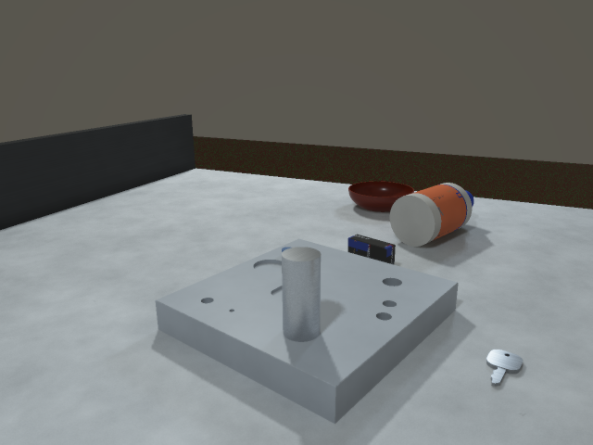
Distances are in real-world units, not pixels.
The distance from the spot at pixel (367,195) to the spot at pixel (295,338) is 19.5 in.
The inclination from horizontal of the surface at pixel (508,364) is 1 degree.
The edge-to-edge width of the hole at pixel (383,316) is 0.5 in.
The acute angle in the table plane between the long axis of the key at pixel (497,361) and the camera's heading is 35 degrees.
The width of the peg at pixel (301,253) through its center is 1.1 in.
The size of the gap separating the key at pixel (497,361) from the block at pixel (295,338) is 2.0 in.
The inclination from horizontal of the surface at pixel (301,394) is 90 degrees.
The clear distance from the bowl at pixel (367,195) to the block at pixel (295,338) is 8.2 in.
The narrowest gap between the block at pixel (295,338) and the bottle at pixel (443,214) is 4.9 in.
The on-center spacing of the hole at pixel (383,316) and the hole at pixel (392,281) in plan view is 2.6 in.
